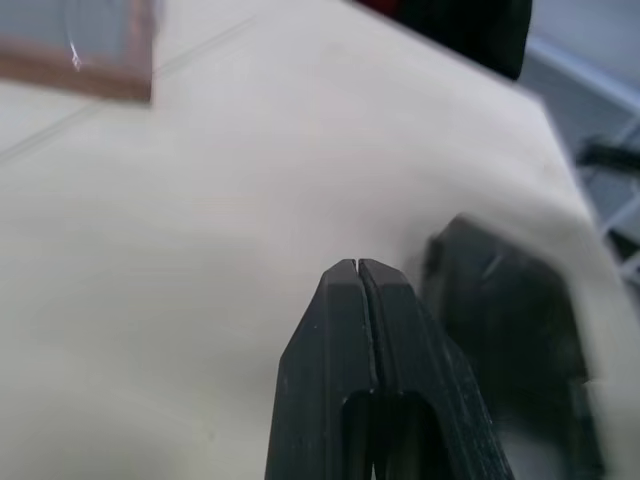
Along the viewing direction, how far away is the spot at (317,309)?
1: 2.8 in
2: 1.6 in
1
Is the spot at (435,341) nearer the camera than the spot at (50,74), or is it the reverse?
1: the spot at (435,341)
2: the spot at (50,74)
1
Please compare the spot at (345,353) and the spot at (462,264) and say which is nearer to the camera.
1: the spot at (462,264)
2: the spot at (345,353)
2
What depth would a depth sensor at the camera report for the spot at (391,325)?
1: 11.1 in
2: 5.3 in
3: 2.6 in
3
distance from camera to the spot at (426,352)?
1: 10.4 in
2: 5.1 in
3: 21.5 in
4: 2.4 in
4
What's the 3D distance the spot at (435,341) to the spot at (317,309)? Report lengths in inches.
0.8 in
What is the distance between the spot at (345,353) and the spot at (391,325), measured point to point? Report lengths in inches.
0.4 in
